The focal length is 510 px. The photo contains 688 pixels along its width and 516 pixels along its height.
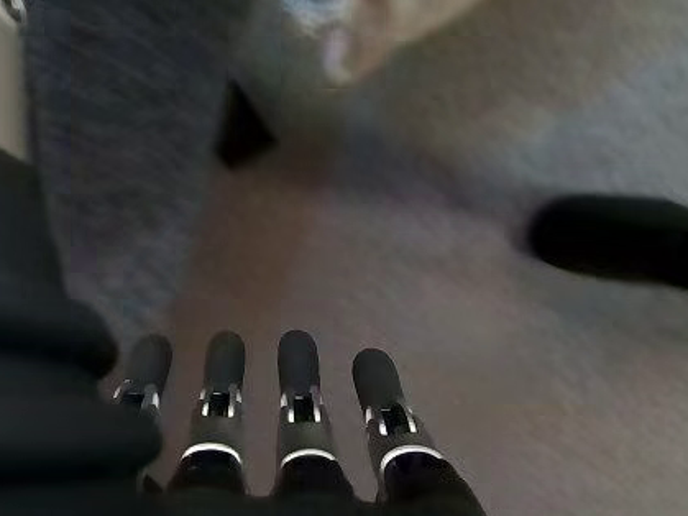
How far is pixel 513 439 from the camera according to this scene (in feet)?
1.953

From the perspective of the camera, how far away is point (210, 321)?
0.716 meters

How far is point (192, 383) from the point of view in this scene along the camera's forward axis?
0.754 m

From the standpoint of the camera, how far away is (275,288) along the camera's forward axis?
2.188 ft

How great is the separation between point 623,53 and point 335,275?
0.336 meters

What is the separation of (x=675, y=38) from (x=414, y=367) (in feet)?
1.238

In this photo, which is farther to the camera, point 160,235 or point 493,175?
point 493,175

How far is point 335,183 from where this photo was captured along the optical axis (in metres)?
0.608

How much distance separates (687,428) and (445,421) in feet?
0.667

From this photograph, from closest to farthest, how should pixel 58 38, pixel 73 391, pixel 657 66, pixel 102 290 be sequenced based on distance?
pixel 73 391 < pixel 58 38 < pixel 102 290 < pixel 657 66

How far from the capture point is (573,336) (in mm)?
556

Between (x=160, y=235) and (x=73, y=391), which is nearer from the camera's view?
(x=73, y=391)

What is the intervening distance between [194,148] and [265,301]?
38.9 cm

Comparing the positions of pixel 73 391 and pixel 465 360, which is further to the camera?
pixel 465 360

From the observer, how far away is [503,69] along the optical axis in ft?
1.746

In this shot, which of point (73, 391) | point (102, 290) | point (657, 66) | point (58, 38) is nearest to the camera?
point (73, 391)

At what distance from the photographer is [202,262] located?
2.295 ft

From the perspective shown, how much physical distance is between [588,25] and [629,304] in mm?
248

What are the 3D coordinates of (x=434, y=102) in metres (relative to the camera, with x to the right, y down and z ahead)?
(0.087, -0.161, 0.559)

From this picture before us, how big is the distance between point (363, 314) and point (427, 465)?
1.703ft

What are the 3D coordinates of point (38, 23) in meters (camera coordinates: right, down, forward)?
(-0.125, -0.097, 0.194)

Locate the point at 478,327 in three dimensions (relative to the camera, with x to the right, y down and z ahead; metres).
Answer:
(0.133, 0.071, 0.586)

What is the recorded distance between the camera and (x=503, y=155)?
1.793 ft
